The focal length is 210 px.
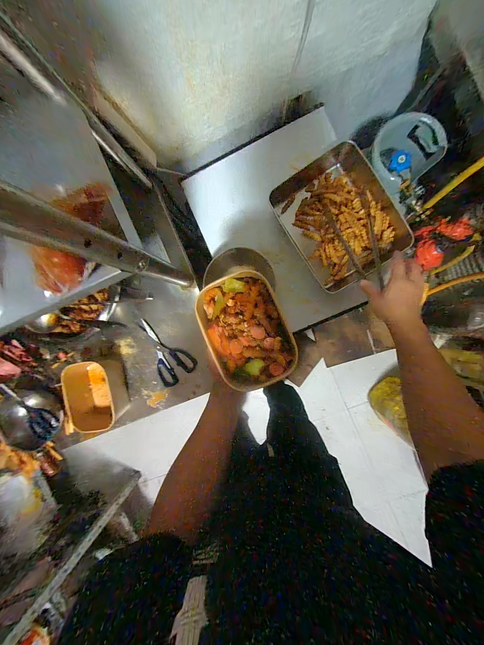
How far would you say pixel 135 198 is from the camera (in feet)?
1.658

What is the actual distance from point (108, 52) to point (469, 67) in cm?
89.8

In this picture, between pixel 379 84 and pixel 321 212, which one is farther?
pixel 379 84

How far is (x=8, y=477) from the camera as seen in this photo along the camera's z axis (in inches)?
24.28

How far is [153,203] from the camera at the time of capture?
1.770 ft

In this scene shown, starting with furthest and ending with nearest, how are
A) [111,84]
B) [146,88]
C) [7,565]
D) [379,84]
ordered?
[379,84], [7,565], [146,88], [111,84]

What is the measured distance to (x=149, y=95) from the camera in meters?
0.488

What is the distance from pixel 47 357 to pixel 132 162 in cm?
54.4

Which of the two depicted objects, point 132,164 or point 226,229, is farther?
point 226,229

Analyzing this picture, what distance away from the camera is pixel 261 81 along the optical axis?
0.557m

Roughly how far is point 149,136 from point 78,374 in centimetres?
64.1

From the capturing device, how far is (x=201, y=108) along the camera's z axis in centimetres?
55.3

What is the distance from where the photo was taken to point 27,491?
2.071 ft

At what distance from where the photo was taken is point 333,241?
564mm

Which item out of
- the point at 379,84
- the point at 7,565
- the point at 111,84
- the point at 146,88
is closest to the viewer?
the point at 111,84

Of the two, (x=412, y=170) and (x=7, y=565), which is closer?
(x=7, y=565)

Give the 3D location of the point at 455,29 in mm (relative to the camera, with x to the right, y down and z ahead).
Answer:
(561, -768, 561)

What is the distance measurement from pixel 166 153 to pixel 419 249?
0.787 metres

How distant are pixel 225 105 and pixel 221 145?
86 mm

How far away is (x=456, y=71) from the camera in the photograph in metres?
0.599

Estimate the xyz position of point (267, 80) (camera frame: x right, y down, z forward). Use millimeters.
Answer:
(68, -633, 560)

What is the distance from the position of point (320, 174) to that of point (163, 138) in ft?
1.396

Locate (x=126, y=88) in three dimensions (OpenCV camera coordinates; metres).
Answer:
(-0.245, -0.498, 0.454)
